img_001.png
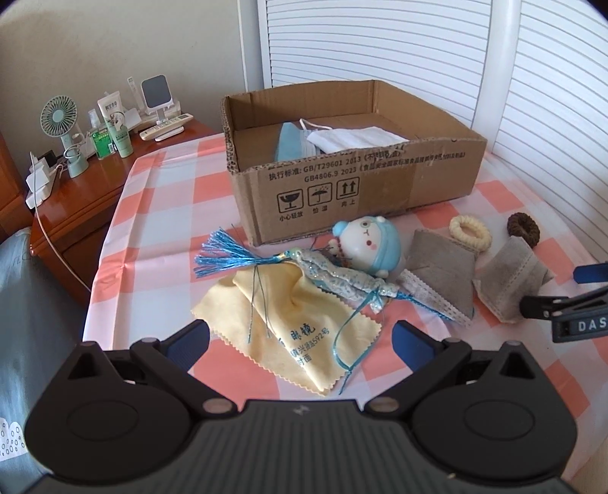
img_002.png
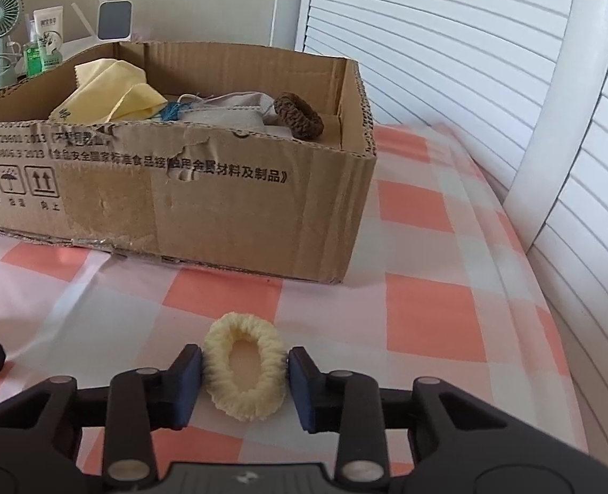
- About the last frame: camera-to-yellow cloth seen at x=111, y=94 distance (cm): 26
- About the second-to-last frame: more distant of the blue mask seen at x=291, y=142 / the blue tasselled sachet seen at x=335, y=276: blue mask
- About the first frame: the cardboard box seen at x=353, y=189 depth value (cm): 23
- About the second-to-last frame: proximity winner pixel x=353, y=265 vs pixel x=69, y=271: pixel x=353, y=265
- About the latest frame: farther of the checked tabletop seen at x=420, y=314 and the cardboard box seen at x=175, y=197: checked tabletop
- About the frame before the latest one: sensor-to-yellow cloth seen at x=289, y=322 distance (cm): 18
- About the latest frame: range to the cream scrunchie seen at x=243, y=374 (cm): 14
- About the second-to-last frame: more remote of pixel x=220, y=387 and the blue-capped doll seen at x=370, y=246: blue-capped doll seen at x=370, y=246
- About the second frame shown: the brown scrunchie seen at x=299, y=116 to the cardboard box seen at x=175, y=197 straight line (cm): 16
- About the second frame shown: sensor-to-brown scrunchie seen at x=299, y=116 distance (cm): 30
